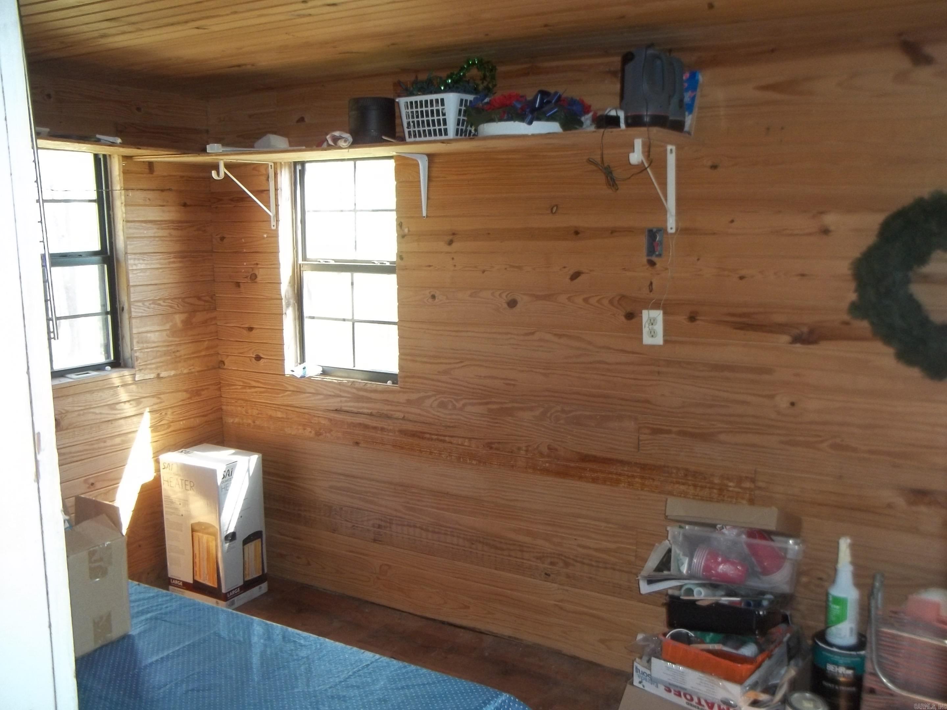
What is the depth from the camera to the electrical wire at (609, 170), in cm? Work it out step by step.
Edges: (602, 132), (646, 170)
Real size parallel to the image plane ≈ 16.4 cm
Size in pixels = √((646 − 602)² + (170 − 132)²) = 58 px
Focal length ≈ 900 px
Distance from the camera = focal length × real size / size in pixels = 900 × 16.4 / 58 = 254.5 cm
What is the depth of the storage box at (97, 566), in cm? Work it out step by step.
Edges: (80, 495), (92, 651)
Real size parallel to the image plane ≈ 32.1 cm
Size in pixels = √((92 − 80)² + (651 − 495)²) = 156 px
Distance from the camera = focal length × real size / size in pixels = 900 × 32.1 / 156 = 185.2 cm
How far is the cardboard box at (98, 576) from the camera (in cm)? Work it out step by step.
Edges: (80, 496), (91, 651)
Real size parallel to the image plane ≈ 32.2 cm
Size in pixels = √((91 − 80)² + (651 − 496)²) = 155 px
Distance from the camera = focal length × real size / size in pixels = 900 × 32.2 / 155 = 187.0 cm
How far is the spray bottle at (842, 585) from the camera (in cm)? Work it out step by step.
Edges: (845, 536), (841, 647)
Real size parallel to the image plane ≈ 24.8 cm
Size in pixels = √((845 − 841)² + (647 − 536)²) = 111 px
Distance from the camera = focal length × real size / size in pixels = 900 × 24.8 / 111 = 201.1 cm
